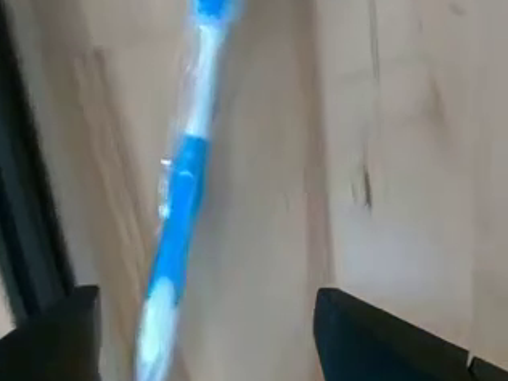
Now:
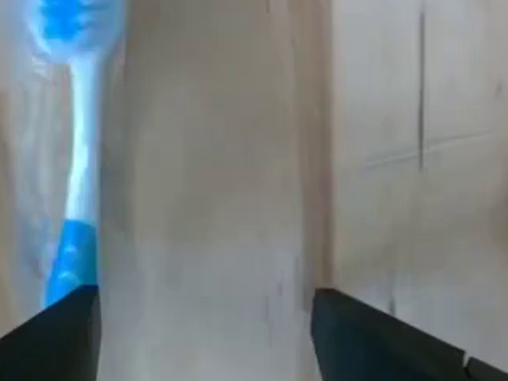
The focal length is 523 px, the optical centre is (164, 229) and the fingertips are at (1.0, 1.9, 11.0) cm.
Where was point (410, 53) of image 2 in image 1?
[364, 6]
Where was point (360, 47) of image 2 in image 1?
[334, 4]
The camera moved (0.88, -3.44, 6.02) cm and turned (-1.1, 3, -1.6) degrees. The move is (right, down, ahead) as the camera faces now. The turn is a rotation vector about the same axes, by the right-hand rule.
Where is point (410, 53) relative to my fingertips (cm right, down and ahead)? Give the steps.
In image 1: (364, 6)
Lens distortion: small
Corrected for the turn = (364, 6) rotated by (1.1, -3, 1.6) degrees = (341, 4)
Parallax in x = 341 − 410 = -69 px
Pixels from centre = 341 − 164 = 177 px
Depth = (focal length × move right − pixels from centre × move ahead) ÷ parallax = (523 × 0.88 − 177 × 6.02) ÷ (-69) = (460.24 − 1065.54) ÷ (-69) = -605.3 ÷ (-69) = 8.8 cm
Right of the camera = (x − centre x) × depth ÷ focal length = (410 − 164) × 8.8 ÷ 523 = 4.1 cm
Down from the camera = (y − centre y) × depth ÷ focal length = (53 − 229) × 8.8 ÷ 523 = -3.0 cm
Offset = (right, down, depth) − fingertips = (4.1, -3.0, 8.8) − (1.0, 1.9, 11.0) = (3.1, -4.9, -2.2) cm
If I closed now, would that point be between the fingertips? no
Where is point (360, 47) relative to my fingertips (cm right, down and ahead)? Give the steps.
In image 1: (334, 4)
Lens distortion: small
Corrected for the turn = (334, 4) rotated by (1.1, -3, 1.6) degrees = (312, 0)
Parallax in x = 312 − 360 = -48 px
Pixels from centre = 312 − 164 = 148 px
Depth = (focal length × move right − pixels from centre × move ahead) ÷ parallax = (523 × 0.88 − 148 × 6.02) ÷ (-48) = (460.24 − 890.96) ÷ (-48) = -430.72 ÷ (-48) = 9.0 cm
Right of the camera = (x − centre x) × depth ÷ focal length = (360 − 164) × 9.0 ÷ 523 = 3.4 cm
Down from the camera = (y − centre y) × depth ÷ focal length = (47 − 229) × 9.0 ÷ 523 = -3.1 cm
Offset = (right, down, depth) − fingertips = (3.4, -3.1, 9.0) − (1.0, 1.9, 11.0) = (2.4, -5.0, -2.0) cm
If I closed now, would that point be between the fingertips? no
